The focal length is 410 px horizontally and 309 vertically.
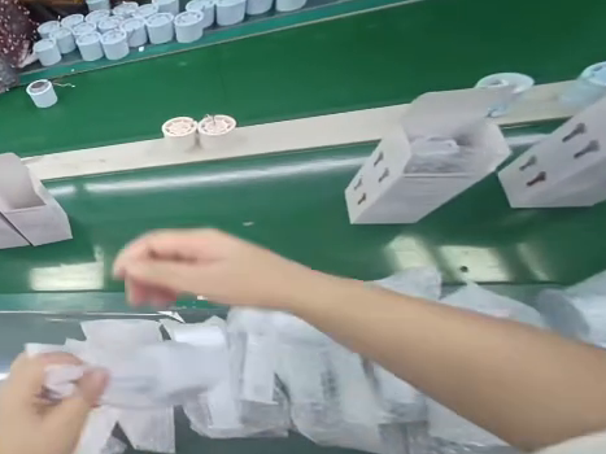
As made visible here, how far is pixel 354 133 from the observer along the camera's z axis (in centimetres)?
77.2

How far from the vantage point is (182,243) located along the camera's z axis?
11.67 inches

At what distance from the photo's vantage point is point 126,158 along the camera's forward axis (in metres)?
0.705

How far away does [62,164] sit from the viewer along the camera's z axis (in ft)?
2.201

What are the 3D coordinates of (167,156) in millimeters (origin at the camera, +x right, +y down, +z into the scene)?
(-195, -166, 732)

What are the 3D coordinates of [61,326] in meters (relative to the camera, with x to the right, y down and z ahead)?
(-0.306, 0.199, 0.545)

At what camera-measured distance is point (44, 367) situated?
0.260 meters

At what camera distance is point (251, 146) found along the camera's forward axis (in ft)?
2.496

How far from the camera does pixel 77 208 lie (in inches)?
25.33

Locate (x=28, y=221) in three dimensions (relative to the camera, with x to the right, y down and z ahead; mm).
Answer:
(-356, -16, 531)

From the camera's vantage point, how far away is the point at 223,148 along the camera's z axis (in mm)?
755

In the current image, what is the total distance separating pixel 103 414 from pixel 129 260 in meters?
0.338

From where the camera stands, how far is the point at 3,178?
46.1 centimetres
